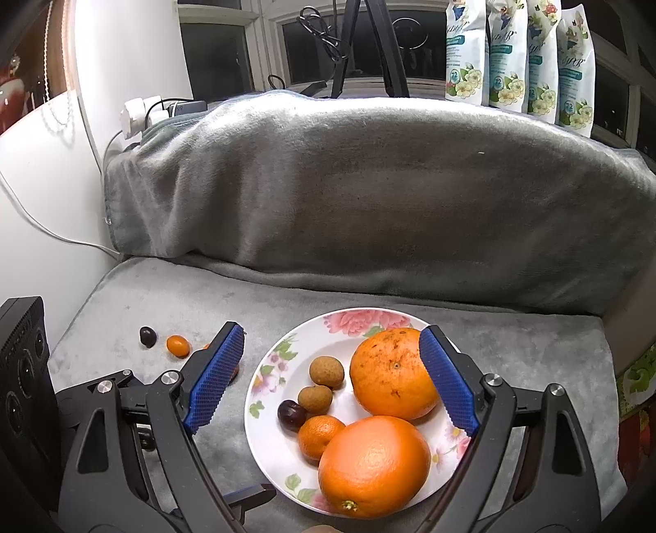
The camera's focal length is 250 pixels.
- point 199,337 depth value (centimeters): 25.8
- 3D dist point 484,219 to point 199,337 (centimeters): 32.0
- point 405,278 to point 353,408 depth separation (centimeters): 7.7
